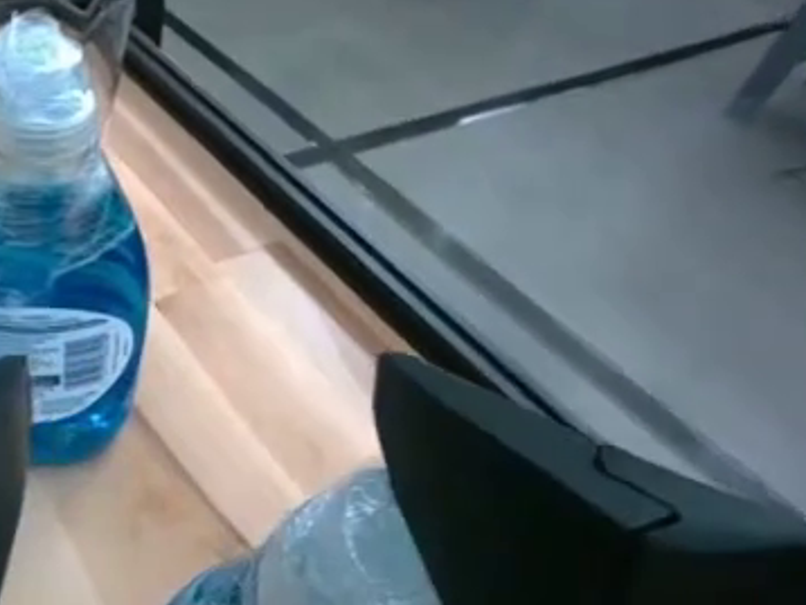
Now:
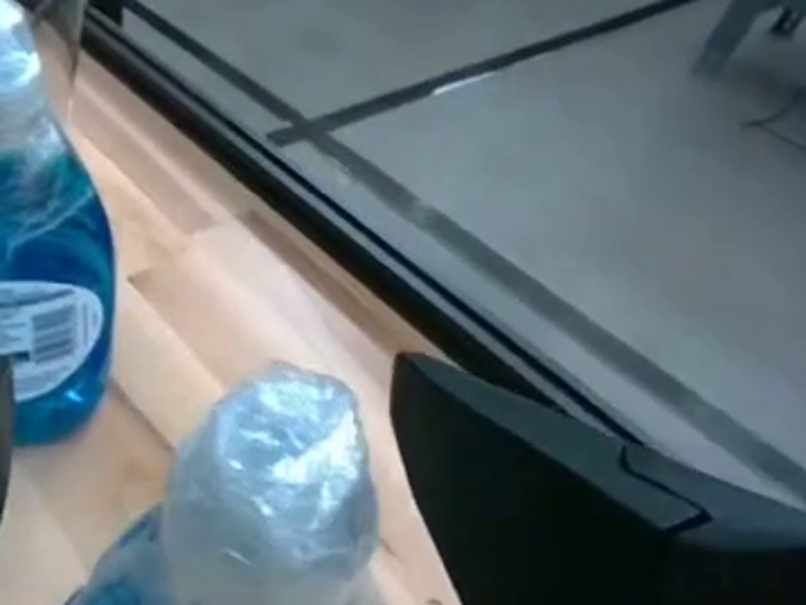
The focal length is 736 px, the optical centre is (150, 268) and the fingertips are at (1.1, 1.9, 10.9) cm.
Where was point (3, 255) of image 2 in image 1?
[43, 283]
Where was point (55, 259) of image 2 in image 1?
[92, 289]
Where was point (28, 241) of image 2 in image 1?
[69, 272]
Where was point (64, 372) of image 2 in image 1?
[90, 397]
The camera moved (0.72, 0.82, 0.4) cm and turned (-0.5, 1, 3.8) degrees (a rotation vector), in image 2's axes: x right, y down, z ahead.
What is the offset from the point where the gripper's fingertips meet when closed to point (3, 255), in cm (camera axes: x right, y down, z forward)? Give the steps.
Match in image 1: (43, 283)
Lens distortion: small
With the camera's turn undone = (43, 283) rotated by (0.5, -1, -3.8) degrees = (31, 284)
Parallax in y = 284 - 255 = 29 px
Pixels from centre = 284 - 268 = 16 px
Depth = (focal length * move down - pixels from centre * move ahead) / parallax = (736 * 0.82 - 16 * 0.4) / 29 = (603.52 - 6.4) / 29 = 597.12 / 29 = 20.6 cm
Right of the camera = (x - centre x) * depth / focal length = (3 - 150) * 20.6 / 736 = -4.1 cm
Down from the camera = (y - centre y) * depth / focal length = (255 - 268) * 20.6 / 736 = -0.4 cm
From the fingertips = (right, down, depth) - fingertips = (-4.1, -0.4, 20.6) - (1.1, 1.9, 10.9) = (-5.2, -2.3, 9.7) cm
Between the fingers? no
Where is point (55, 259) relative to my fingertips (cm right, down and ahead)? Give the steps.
Match in image 1: (92, 289)
Lens distortion: small
With the camera's turn undone = (92, 289) rotated by (0.5, -1, -3.8) degrees = (80, 287)
Parallax in y = 287 - 259 = 28 px
Pixels from centre = 287 - 268 = 19 px
Depth = (focal length * move down - pixels from centre * move ahead) / parallax = (736 * 0.82 - 19 * 0.4) / 28 = (603.52 - 7.6) / 28 = 595.92 / 28 = 21.3 cm
Right of the camera = (x - centre x) * depth / focal length = (55 - 150) * 21.3 / 736 = -2.7 cm
Down from the camera = (y - centre y) * depth / focal length = (259 - 268) * 21.3 / 736 = -0.3 cm
From the fingertips = (right, down, depth) - fingertips = (-2.7, -0.3, 21.3) - (1.1, 1.9, 10.9) = (-3.8, -2.2, 10.4) cm
Between the fingers? no
